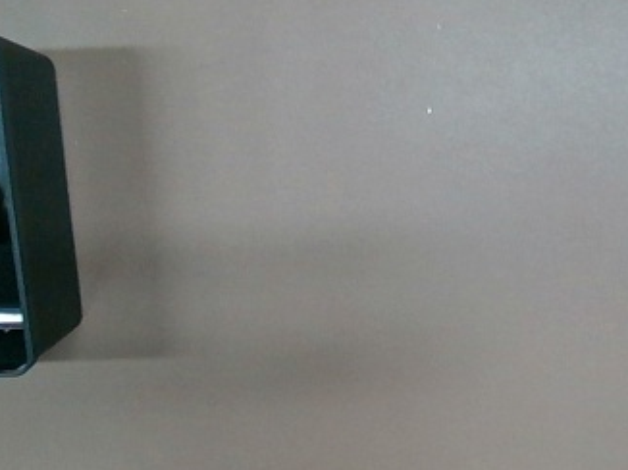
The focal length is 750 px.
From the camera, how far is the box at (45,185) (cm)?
59.2 cm
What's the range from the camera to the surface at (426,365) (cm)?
60.7 cm
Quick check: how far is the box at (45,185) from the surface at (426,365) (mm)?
325 mm
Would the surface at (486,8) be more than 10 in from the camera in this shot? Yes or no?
Yes
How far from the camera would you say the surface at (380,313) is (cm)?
60.8 cm
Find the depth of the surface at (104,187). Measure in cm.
63.2 cm
